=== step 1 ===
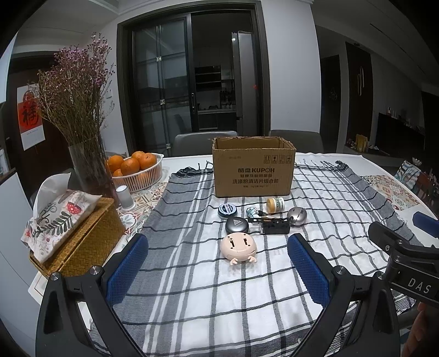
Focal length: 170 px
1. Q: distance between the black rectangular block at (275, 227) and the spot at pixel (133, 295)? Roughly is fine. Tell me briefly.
About 325 mm, straight-line.
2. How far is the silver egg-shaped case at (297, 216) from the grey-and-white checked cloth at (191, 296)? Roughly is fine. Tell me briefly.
That's roughly 289 mm.
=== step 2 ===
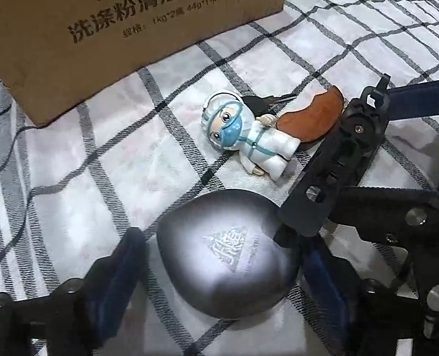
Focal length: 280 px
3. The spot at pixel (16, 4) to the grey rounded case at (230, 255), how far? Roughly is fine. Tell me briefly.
Roughly 156 mm in a straight line.
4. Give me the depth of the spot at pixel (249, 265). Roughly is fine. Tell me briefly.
Close to 95 mm.
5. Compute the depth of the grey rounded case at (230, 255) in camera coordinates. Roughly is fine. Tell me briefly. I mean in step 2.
I'd estimate 97 mm.
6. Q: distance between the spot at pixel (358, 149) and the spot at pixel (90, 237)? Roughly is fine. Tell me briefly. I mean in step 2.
Estimated: 135 mm.
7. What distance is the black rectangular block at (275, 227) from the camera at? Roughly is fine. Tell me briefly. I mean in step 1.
That's 352 mm.
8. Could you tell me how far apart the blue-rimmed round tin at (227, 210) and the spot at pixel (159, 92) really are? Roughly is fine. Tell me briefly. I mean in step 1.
About 1633 mm apart.
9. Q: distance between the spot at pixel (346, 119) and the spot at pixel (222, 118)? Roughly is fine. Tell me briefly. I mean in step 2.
About 60 mm.
